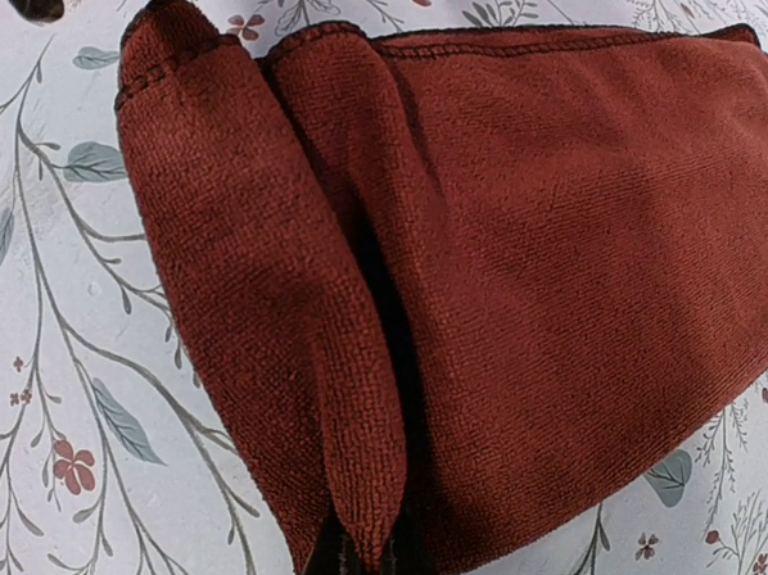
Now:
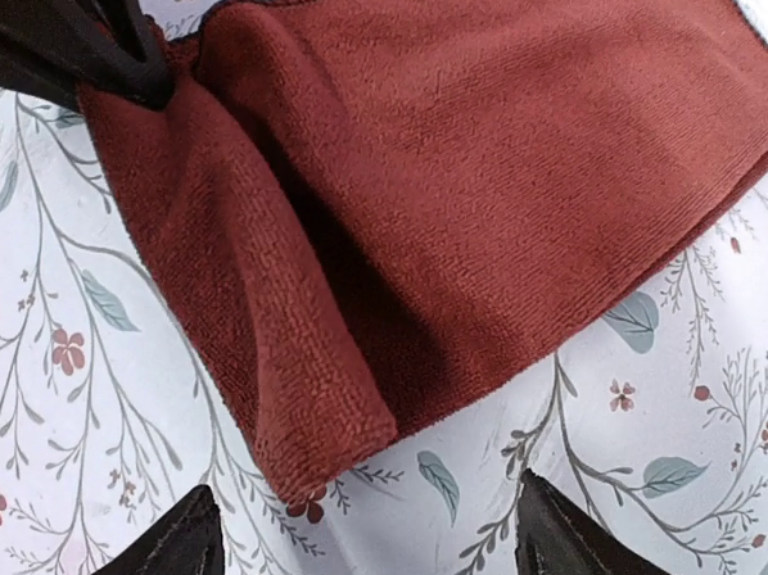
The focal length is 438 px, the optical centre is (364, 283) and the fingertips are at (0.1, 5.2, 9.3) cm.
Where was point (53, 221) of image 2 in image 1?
[56, 305]
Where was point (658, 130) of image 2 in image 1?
[729, 286]
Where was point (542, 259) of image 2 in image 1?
[609, 413]
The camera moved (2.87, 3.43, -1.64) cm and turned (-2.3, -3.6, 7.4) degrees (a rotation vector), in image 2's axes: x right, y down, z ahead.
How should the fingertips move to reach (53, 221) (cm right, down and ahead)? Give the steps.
Match in image 1: (56, 305)
Lens distortion: too large to triangulate
Depth: about 12.5 cm
Right of the camera: about -10.8 cm
Down from the camera: about -2.2 cm
Offset = (right, down, depth) - fingertips = (-10.8, -2.2, 12.5) - (0.1, 5.2, 9.3) = (-10.9, -7.4, 3.2) cm
If I closed now, would that point be between the fingertips? no
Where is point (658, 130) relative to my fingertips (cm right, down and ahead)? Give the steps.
Match in image 1: (729, 286)
Lens distortion: too large to triangulate
Depth: about 13.0 cm
Right of the camera: about 10.9 cm
Down from the camera: about -5.7 cm
Offset = (right, down, depth) - fingertips = (10.9, -5.7, 13.0) - (0.1, 5.2, 9.3) = (10.8, -10.9, 3.7) cm
If I closed now, would that point be between the fingertips? no
